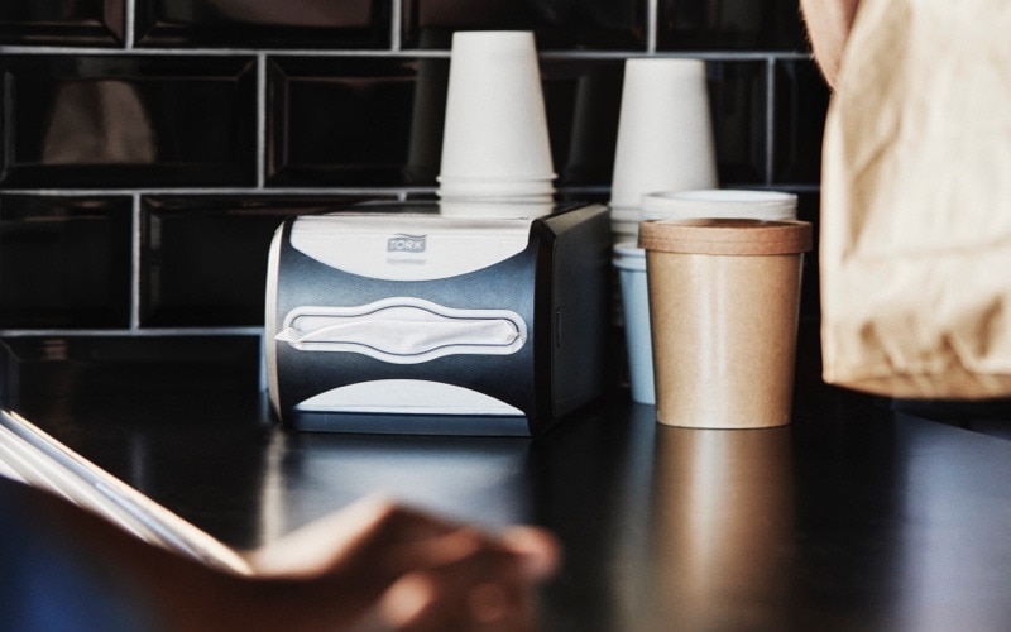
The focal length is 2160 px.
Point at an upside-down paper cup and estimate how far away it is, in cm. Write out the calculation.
Location: (662, 130)
Endpoints: (637, 209), (674, 58)
Size in pixels = sqrt((674 - 637)^2 + (209 - 58)^2) = 155 px
Actual size ≈ 11.6 cm
Distance = focal length * actual size / size in pixels = 2160 * 11.6 / 155 = 161.7 cm
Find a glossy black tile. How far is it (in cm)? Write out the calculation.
Location: (211, 255)
Endpoints: (140, 298), (350, 197)
Size in pixels = sqrt((350 - 140)^2 + (298 - 197)^2) = 233 px
Actual size ≈ 18.3 cm
Distance = focal length * actual size / size in pixels = 2160 * 18.3 / 233 = 169.6 cm
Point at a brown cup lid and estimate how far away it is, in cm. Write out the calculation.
Location: (727, 237)
Endpoints: (640, 235), (813, 238)
Size in pixels = sqrt((813 - 640)^2 + (238 - 235)^2) = 173 px
Actual size ≈ 11.8 cm
Distance = focal length * actual size / size in pixels = 2160 * 11.8 / 173 = 147.3 cm
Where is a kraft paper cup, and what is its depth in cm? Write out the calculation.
Location: (723, 317)
Endpoints: (723, 426), (726, 219)
Size in pixels = sqrt((726 - 723)^2 + (426 - 219)^2) = 207 px
Actual size ≈ 14.2 cm
Distance = focal length * actual size / size in pixels = 2160 * 14.2 / 207 = 148.2 cm
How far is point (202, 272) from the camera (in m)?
1.694
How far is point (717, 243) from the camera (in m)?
1.460
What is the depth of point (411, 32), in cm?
170.1
